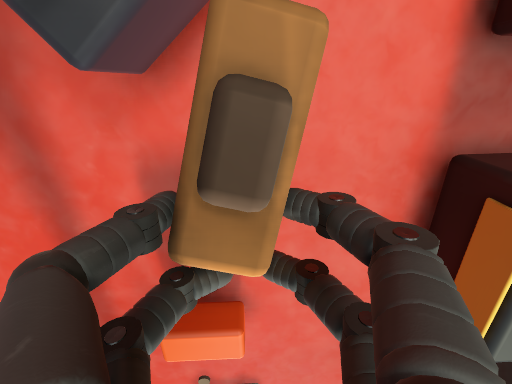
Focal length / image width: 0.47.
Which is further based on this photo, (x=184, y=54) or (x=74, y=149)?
(x=74, y=149)

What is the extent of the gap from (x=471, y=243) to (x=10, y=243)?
0.615 meters

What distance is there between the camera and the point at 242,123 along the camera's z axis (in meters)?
0.087

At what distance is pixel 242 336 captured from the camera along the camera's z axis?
0.353m

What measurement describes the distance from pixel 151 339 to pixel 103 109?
0.289 meters

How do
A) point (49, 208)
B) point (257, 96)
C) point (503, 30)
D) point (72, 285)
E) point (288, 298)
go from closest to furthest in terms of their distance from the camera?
point (72, 285) → point (257, 96) → point (503, 30) → point (49, 208) → point (288, 298)

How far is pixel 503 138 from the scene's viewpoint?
0.327 m

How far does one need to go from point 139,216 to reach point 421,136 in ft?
1.153

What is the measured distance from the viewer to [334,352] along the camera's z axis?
491mm

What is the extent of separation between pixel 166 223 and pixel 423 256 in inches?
3.68

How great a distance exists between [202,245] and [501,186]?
319 mm

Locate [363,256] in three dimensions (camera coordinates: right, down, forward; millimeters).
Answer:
(36, 22, 85)

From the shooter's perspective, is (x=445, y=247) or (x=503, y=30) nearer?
(x=503, y=30)

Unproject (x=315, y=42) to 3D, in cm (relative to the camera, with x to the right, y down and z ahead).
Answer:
(2.3, -5.9, 9.9)

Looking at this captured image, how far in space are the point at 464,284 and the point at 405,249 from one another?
13.12 inches

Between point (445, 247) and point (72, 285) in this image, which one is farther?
point (445, 247)

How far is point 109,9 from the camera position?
160mm

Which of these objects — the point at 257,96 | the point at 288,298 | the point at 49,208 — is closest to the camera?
the point at 257,96

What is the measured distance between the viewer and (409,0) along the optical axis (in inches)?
10.34

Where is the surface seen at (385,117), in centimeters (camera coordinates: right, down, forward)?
(16.0, -9.2, 31.1)

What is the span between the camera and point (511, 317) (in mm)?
262

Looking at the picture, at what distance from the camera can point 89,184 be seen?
33.3 centimetres

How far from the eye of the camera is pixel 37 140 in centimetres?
30.8
